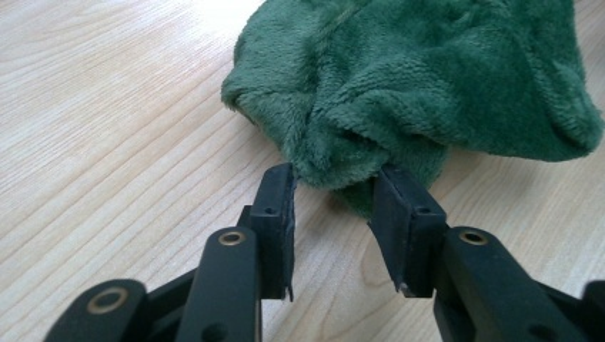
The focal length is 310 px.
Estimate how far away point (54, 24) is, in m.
0.193
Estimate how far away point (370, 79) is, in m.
0.101
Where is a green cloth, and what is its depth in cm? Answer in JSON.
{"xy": [374, 81], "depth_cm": 10.0}
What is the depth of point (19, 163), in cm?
15.1
